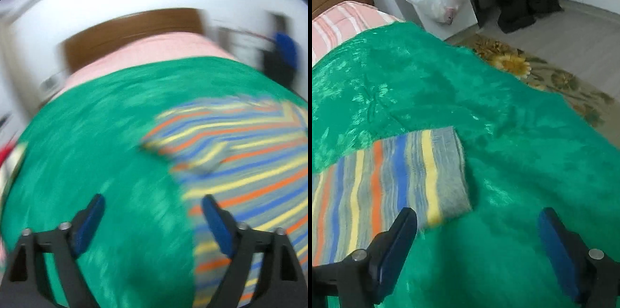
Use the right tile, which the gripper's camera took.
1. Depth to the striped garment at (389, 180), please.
18.3 centimeters
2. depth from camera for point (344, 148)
26.5 centimeters
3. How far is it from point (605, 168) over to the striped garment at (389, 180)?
18.9 centimeters
